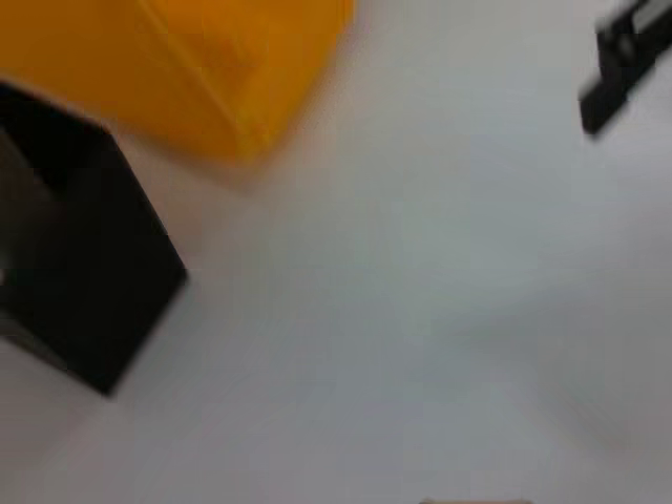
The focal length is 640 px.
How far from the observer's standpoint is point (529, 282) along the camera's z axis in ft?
1.048

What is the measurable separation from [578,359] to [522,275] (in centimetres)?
4.8

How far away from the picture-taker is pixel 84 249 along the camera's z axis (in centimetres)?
24.2

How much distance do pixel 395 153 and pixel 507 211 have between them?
0.228ft

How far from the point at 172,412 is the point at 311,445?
0.218 feet

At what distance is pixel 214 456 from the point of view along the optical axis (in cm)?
28.8

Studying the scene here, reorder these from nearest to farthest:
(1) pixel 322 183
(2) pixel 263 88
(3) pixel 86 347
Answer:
(3) pixel 86 347 → (2) pixel 263 88 → (1) pixel 322 183

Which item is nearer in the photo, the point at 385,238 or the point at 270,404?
the point at 270,404

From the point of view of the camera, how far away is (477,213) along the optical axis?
0.339 metres

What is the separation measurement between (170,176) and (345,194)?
0.099 metres

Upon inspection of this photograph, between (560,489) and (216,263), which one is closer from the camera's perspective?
(560,489)

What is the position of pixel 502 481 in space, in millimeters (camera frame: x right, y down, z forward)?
(74, 97, 277)

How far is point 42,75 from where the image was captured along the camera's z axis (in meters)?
0.361

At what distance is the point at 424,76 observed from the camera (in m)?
0.384

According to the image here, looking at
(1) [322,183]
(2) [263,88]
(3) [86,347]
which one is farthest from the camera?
(1) [322,183]

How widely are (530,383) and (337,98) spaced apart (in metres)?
0.195

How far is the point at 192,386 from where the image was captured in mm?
303

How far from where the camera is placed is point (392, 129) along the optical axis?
0.367 m

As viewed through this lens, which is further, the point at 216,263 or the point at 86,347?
the point at 216,263

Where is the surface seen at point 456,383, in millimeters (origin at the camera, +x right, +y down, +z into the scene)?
(59, 60, 297)

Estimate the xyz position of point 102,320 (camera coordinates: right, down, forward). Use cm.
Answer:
(-9.6, 2.8, 27.2)

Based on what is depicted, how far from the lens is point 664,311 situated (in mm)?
309

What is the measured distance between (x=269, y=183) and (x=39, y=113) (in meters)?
0.131
